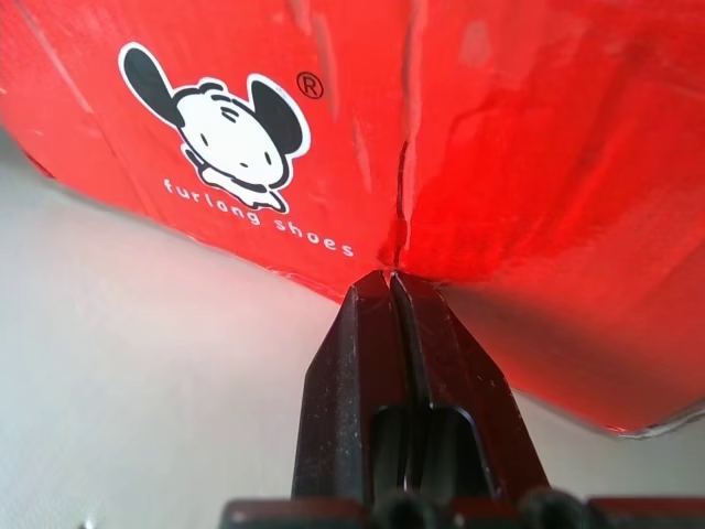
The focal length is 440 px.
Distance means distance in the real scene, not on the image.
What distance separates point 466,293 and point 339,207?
1.28 inches

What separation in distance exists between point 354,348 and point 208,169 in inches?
2.37

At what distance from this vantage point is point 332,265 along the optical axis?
4.31 inches

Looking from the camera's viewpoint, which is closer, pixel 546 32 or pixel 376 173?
pixel 546 32

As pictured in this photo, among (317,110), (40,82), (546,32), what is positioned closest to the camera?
(546,32)

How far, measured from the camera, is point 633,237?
0.213 feet

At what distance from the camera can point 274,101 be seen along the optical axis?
7.8cm

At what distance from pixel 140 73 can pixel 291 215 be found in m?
0.04

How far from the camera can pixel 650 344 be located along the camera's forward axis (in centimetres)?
8.0

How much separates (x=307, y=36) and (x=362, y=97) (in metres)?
0.01

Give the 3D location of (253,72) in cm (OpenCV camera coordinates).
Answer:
(-1.7, -3.3, 7.4)

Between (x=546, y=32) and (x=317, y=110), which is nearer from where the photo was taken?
(x=546, y=32)

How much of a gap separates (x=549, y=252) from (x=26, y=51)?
12.5cm

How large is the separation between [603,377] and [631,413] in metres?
0.01

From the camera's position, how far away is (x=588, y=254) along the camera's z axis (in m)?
0.07

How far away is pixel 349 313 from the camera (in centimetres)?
7.5

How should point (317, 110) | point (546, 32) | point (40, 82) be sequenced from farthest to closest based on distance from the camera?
1. point (40, 82)
2. point (317, 110)
3. point (546, 32)

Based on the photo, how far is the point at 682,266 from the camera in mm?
65

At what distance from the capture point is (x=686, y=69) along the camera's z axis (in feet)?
0.17

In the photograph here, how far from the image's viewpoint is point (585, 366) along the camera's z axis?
3.68 inches

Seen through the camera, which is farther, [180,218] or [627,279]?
[180,218]

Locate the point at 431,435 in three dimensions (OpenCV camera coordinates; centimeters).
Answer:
(1.2, 2.5, 6.3)

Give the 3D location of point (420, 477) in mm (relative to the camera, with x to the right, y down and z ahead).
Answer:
(10, 32, 65)
